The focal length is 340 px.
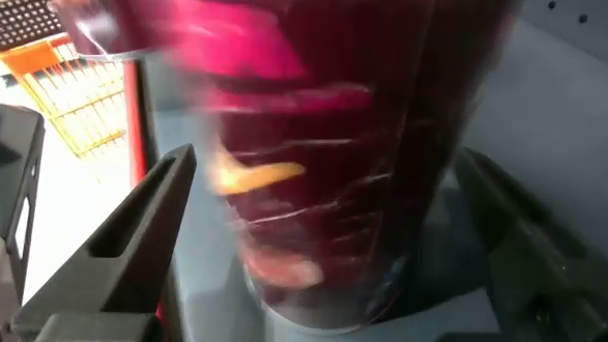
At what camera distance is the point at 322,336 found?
0.13 metres

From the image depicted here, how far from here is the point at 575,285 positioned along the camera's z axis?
70mm

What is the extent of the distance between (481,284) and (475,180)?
0.190ft

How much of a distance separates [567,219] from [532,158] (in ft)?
0.12

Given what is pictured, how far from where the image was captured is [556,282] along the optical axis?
7.3 centimetres

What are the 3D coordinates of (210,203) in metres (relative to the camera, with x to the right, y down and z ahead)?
(-0.047, 0.017, 0.172)

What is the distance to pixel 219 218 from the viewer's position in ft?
0.55

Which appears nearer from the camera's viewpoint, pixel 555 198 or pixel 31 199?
pixel 555 198

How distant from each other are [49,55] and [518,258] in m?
0.74

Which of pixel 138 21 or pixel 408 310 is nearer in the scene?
pixel 408 310

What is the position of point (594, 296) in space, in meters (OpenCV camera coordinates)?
(0.057, 0.025, 0.067)

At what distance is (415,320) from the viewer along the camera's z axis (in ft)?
0.44

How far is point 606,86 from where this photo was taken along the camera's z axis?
0.698 ft

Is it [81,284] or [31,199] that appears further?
[31,199]

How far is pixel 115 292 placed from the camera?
0.224ft

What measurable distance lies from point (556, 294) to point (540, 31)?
26.6 centimetres

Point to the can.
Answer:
(356, 167)

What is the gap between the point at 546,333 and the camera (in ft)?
0.25
